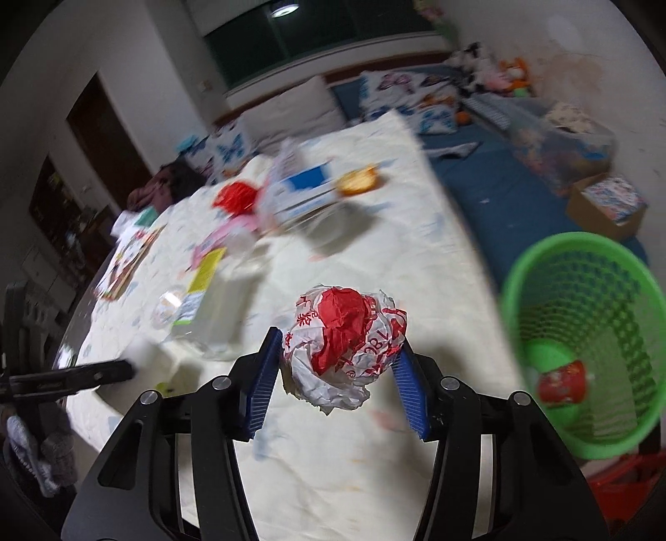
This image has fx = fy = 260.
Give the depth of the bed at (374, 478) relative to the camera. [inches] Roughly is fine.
It's roughly 5 in from the lens.

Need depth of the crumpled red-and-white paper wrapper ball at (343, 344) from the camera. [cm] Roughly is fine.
It's about 9 cm away.

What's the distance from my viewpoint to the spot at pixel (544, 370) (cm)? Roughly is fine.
The spot at pixel (544, 370) sits about 31 cm away.

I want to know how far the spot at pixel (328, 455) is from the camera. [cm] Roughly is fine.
Estimated at 14 cm.

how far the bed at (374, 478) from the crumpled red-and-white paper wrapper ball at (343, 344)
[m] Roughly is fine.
The distance is about 0.12 m.

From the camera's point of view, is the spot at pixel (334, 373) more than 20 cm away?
no

